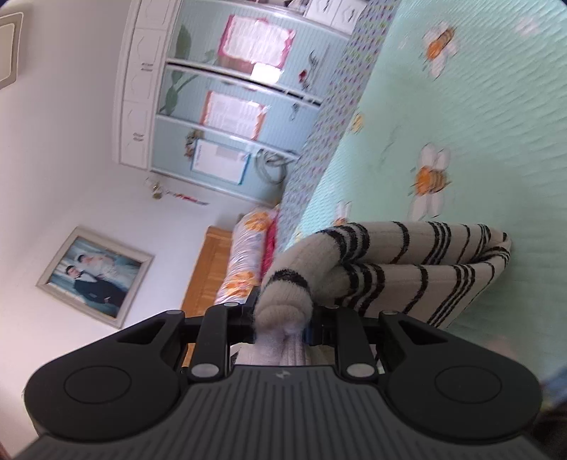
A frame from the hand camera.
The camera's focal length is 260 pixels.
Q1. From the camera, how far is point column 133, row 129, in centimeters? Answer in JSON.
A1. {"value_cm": 251}

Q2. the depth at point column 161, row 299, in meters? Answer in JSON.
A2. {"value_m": 1.89}

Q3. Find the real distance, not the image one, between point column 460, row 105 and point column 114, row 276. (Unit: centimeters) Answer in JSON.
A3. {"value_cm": 233}

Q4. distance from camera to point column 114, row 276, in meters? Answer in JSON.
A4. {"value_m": 1.83}

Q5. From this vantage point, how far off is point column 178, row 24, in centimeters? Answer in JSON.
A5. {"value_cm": 177}

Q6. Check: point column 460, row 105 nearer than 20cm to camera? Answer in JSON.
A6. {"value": false}

